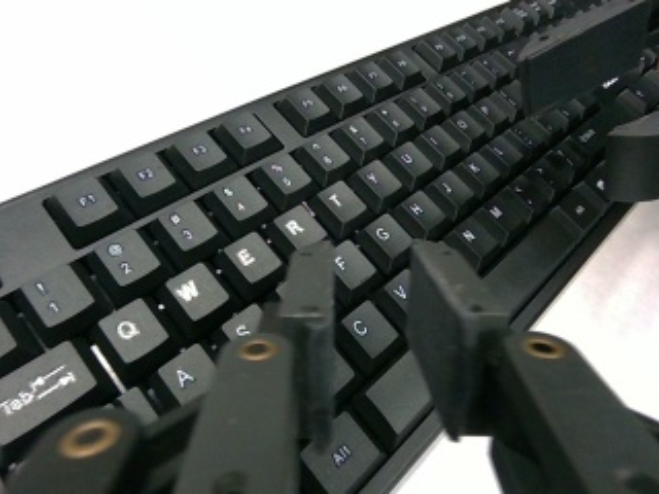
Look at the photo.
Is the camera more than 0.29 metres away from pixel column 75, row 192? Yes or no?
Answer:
No.
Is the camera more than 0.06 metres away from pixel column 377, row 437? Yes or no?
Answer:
Yes.
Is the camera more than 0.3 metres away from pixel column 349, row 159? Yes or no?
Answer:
No.
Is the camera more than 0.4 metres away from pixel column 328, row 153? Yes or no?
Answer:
No.
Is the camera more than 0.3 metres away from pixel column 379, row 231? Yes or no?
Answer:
No.
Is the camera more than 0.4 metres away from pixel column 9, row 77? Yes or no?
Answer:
No.
